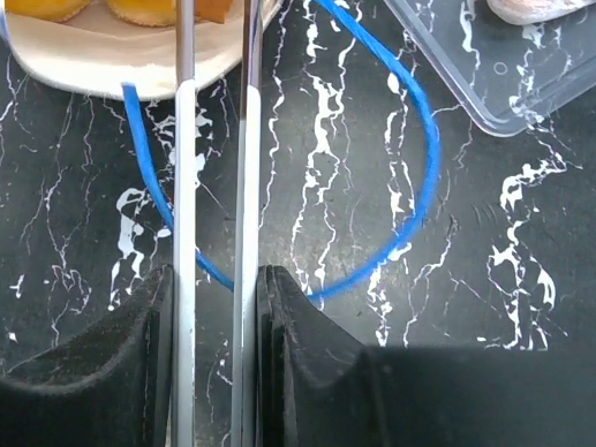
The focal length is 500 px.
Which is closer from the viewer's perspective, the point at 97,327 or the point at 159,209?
the point at 97,327

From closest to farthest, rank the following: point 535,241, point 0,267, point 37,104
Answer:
point 0,267 → point 37,104 → point 535,241

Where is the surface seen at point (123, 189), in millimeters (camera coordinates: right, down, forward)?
(-128, -25, 357)

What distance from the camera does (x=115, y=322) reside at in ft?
0.31

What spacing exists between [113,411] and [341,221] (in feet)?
1.05

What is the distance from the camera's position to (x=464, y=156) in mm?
399

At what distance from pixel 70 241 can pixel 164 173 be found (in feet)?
0.27

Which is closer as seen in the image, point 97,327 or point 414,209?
point 97,327

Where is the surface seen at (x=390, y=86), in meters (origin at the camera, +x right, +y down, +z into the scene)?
(0.072, -0.108, 0.402)

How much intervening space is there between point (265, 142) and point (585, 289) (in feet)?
0.86

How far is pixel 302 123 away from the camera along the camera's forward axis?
15.21 inches

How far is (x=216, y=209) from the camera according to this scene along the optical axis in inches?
14.33

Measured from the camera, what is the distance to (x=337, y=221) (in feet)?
1.23

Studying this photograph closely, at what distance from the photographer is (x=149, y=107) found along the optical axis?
37.1cm

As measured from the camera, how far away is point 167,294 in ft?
0.38

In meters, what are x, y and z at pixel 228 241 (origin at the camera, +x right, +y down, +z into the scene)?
(-0.051, 0.013, 0.360)

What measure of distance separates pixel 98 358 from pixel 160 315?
0.03 meters

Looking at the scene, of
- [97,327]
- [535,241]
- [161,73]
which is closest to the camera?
[97,327]

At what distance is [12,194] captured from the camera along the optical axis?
0.34 metres

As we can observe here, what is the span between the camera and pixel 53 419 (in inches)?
1.79

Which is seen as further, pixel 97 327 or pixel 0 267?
pixel 0 267

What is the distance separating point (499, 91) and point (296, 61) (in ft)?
0.54

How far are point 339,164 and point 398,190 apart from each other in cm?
4.8
